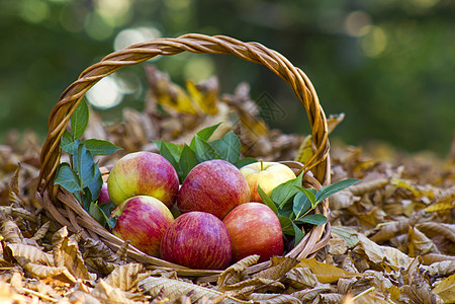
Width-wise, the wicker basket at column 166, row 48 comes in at 0.309 m.
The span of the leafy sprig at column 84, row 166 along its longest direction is 0.135 m.
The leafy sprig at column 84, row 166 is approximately 0.074 m in width.
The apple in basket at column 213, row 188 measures 0.078 m across.
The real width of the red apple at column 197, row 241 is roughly 0.071 m.
